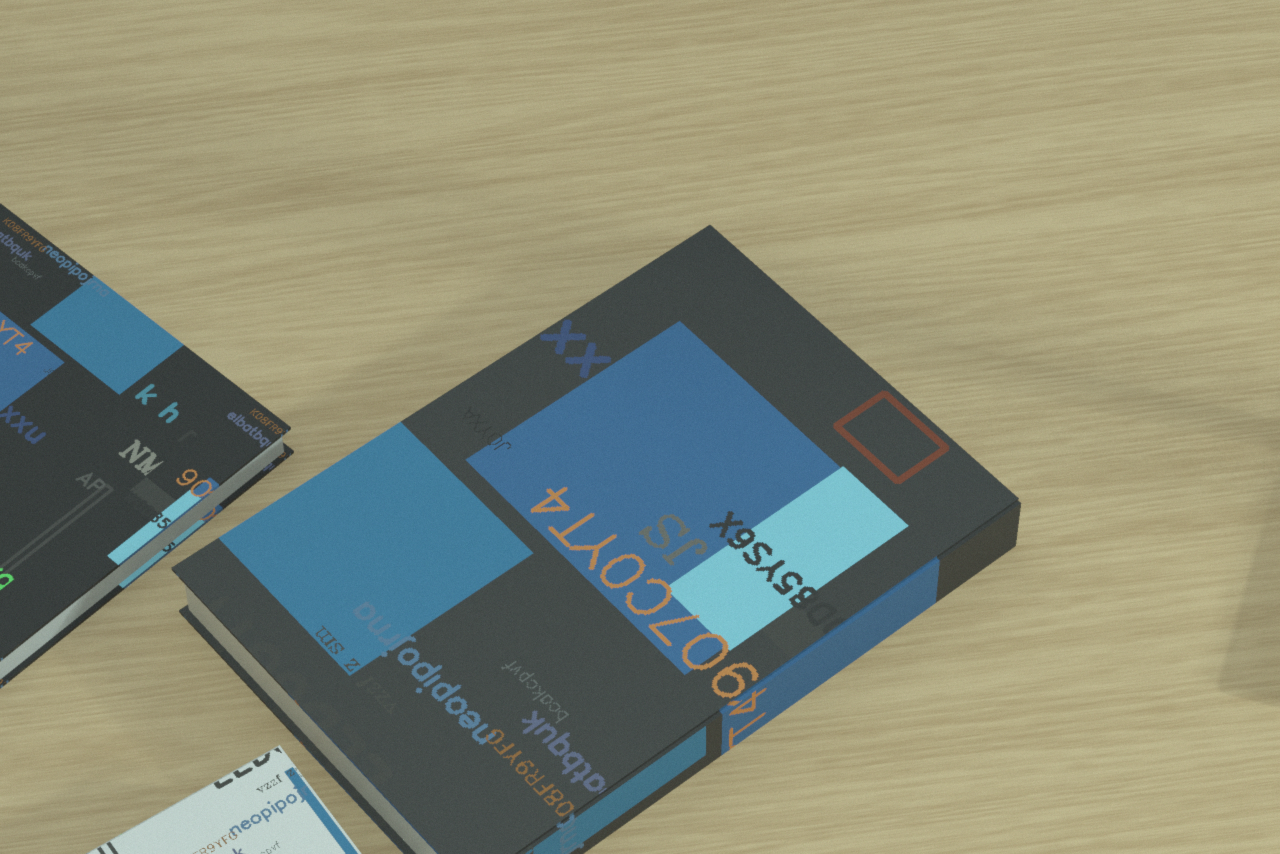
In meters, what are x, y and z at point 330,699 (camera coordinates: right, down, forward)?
(-0.073, 0.064, 0.879)

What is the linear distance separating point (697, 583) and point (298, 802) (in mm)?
112

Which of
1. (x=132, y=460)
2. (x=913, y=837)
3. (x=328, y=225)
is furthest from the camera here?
(x=328, y=225)

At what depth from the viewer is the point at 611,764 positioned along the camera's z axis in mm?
868

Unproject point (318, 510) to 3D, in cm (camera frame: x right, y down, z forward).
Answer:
(-7.9, 2.0, 91.4)

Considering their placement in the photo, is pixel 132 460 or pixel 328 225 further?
pixel 328 225

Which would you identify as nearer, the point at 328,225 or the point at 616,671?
the point at 616,671

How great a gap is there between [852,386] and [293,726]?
16.4 cm

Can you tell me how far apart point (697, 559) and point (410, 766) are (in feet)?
0.294

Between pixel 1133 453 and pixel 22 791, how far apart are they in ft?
0.951

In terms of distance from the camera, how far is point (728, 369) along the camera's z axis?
37.02 inches

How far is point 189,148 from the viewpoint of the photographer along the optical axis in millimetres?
1013

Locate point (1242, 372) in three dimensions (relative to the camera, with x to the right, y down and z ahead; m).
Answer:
(0.155, -0.014, 0.963)

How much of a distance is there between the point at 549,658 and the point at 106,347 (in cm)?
15.5

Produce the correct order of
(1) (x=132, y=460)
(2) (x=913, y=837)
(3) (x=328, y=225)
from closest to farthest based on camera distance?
(2) (x=913, y=837), (1) (x=132, y=460), (3) (x=328, y=225)

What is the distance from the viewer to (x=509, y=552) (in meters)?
0.905

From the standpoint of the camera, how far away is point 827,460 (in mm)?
922

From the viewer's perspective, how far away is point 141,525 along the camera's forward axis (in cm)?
92.1

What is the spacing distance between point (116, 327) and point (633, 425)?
13.9cm

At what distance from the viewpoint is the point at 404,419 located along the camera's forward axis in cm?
93.1

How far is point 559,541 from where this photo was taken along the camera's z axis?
907 millimetres

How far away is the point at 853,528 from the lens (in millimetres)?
909
